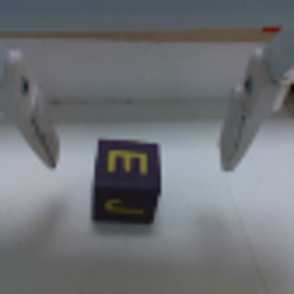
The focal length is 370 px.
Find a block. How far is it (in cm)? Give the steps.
Pixel: (127, 187)
Edges: (126, 141), (126, 222)
Size in pixels = 222 - 141 = 81 px
Physical size ≈ 4.4 cm
Distance = focal length × physical size / size in pixels = 370 × 4.4 / 81 = 20.1 cm
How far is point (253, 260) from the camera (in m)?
0.201
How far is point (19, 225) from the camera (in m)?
0.200
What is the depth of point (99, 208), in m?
0.195
